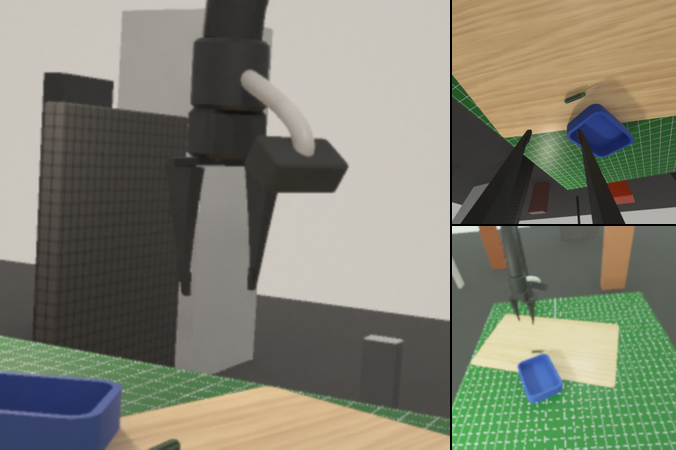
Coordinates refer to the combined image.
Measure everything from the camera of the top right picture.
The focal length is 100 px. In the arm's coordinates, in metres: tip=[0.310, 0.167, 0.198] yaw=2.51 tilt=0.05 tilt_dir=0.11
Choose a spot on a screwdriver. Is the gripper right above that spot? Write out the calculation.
Screwdriver: at (578, 96)
Going straight down, the gripper lands at: (560, 89)
Error right in the image ≈ 0.042 m
Error up in the image ≈ -0.013 m
Image right, in the arm's axes = (cos(yaw), sin(yaw)) = (cos(2.51), sin(2.51)) = (-0.807, 0.590)
Image up, in the arm's axes = (-sin(yaw), cos(yaw)) = (-0.590, -0.807)
Move = error right × image right + error up × image up = 0.042 × (-0.807, 0.590) + (-0.013) × (-0.590, -0.807) = (-0.026, 0.035) m
Goal = tip + move = (0.310, 0.167) + (-0.026, 0.035) = (0.284, 0.202) m
Length of the move = √((-0.026)² + 0.035²) = 0.044 m
Lined up (within 0.02 m)? 0.044 ≥ 0.02, so no
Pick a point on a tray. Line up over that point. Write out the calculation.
Tray: at (599, 131)
Going straight down, the gripper lands at: (560, 89)
Error right in the image ≈ 0.114 m
Error up in the image ≈ -0.129 m
Image right, in the arm's axes = (cos(yaw), sin(yaw)) = (cos(2.51), sin(2.51)) = (-0.807, 0.590)
Image up, in the arm's axes = (-sin(yaw), cos(yaw)) = (-0.590, -0.807)
Move = error right × image right + error up × image up = 0.114 × (-0.807, 0.590) + (-0.129) × (-0.590, -0.807) = (-0.016, 0.171) m
Goal = tip + move = (0.310, 0.167) + (-0.016, 0.171) = (0.294, 0.338) m
Length of the move = √((-0.016)² + 0.171²) = 0.172 m
Lined up already (within 0.02 m)? 0.172 ≥ 0.02, so no
